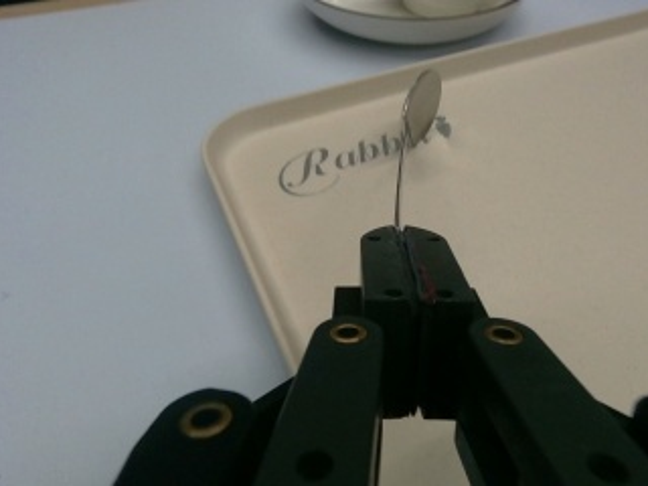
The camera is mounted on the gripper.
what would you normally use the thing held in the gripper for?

stirring or scooping food

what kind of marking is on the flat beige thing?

it has grey decorative lettering that starts with a fancy capital r.

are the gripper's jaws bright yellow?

no, they're black

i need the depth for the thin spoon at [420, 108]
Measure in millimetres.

229 mm or so.

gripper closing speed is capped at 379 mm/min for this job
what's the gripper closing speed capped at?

the closing speed is capped at 379 mm/min.

